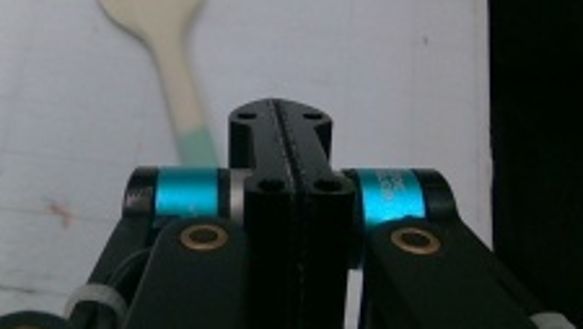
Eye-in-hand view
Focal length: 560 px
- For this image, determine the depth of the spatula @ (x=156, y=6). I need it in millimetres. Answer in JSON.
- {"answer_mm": 205}
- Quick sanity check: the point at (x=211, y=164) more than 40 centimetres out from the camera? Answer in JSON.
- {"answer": false}
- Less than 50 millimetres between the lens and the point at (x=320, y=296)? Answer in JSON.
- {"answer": false}
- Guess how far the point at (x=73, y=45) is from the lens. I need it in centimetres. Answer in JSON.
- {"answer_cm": 19.8}
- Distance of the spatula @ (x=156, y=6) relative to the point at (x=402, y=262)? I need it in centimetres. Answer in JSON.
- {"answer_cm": 16.7}
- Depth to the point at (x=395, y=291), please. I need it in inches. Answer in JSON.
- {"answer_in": 2.5}
